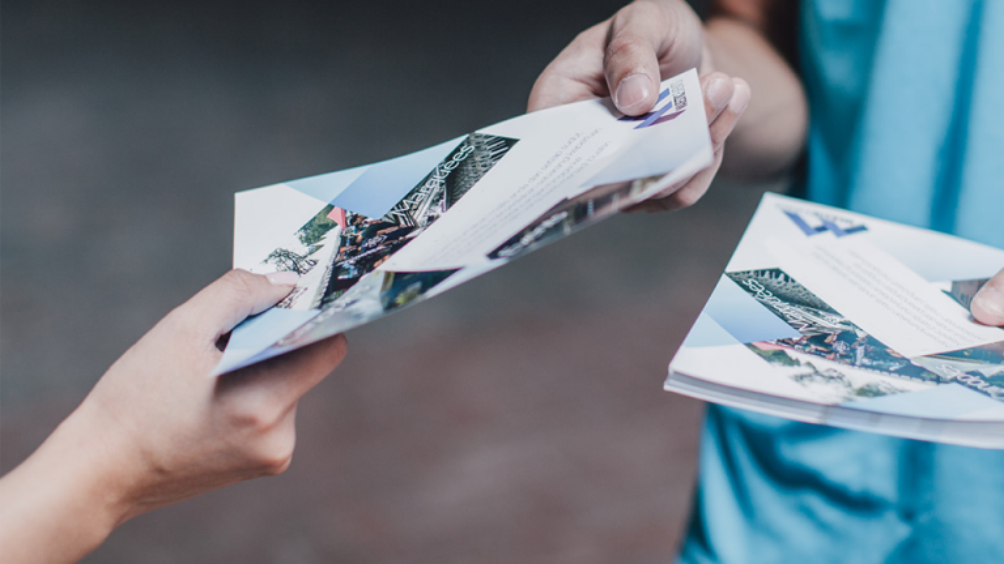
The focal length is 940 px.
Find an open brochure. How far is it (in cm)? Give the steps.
Location: (450, 212)
Edge pixels: (230, 337), (705, 118)
Span in pixels = √((705 - 230)² + (337 - 118)²) = 523 px
Real span ≈ 19.5 cm
Depth = focal length · real span / span in pixels = 940 · 19.5 / 523 = 35.0 cm
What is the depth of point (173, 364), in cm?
32.0
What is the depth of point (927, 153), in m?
0.40
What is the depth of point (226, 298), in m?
0.32
